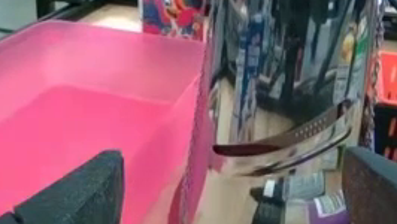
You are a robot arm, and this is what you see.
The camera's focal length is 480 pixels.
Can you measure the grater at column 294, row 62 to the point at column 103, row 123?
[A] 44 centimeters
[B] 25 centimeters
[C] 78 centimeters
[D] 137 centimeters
B
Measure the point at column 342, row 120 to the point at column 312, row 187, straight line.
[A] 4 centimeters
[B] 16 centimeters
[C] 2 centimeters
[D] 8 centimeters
A
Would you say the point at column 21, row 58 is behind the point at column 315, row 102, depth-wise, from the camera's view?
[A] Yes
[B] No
A
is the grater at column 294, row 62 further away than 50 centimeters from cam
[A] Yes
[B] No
B
